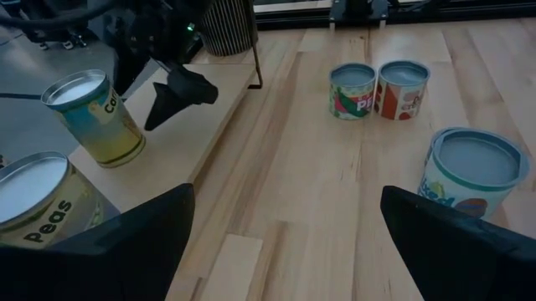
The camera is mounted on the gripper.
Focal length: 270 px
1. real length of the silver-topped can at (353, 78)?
Around 80mm long.
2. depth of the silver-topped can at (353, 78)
Maybe 383mm.
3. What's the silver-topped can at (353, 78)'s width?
About 57mm.
